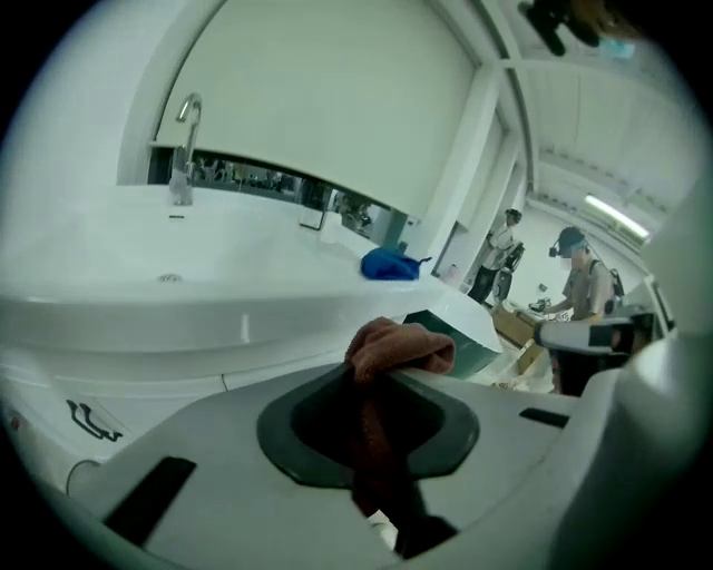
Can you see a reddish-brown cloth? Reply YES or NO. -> YES
